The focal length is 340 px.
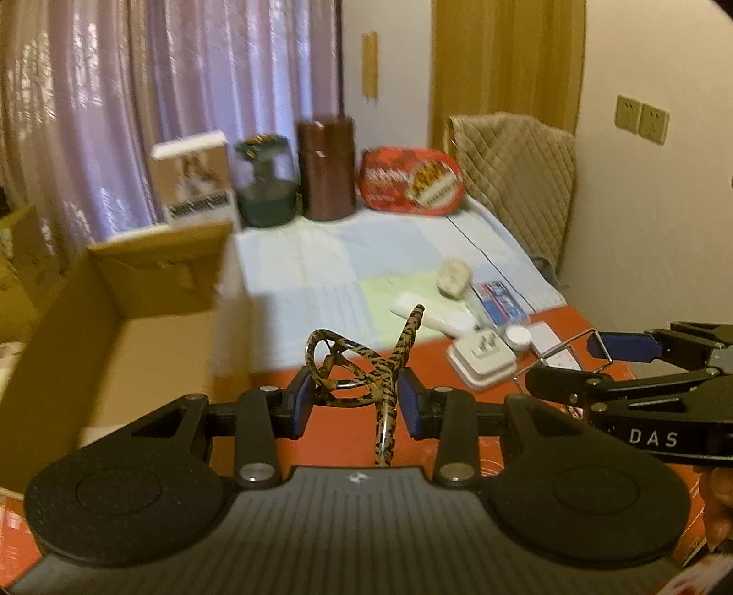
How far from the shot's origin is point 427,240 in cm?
57.9

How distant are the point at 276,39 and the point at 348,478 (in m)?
1.471

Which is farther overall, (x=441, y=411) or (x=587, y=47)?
(x=587, y=47)

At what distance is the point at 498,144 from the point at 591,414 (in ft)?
2.393

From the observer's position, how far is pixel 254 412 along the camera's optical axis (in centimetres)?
8.7

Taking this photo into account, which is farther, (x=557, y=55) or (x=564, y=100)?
(x=564, y=100)

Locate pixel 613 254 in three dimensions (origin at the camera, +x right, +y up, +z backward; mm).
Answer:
(716, 104, -762)

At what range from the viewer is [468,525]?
1.76 inches

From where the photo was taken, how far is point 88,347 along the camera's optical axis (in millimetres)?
312

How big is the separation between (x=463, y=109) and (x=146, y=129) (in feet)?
3.907

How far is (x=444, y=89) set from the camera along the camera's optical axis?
63.6 cm

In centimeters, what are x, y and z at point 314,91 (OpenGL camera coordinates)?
(-18.6, 85.8, -128.3)

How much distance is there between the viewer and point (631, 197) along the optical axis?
0.656 metres

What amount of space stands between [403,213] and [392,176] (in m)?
0.077

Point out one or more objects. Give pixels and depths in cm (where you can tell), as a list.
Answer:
- cardboard box (138,321): 40.8 cm
- leopard-print hair band (362,366)

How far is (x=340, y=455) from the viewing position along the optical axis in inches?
11.08

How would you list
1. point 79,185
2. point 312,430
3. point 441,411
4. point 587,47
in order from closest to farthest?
point 441,411
point 312,430
point 587,47
point 79,185

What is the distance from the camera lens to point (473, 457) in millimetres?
63
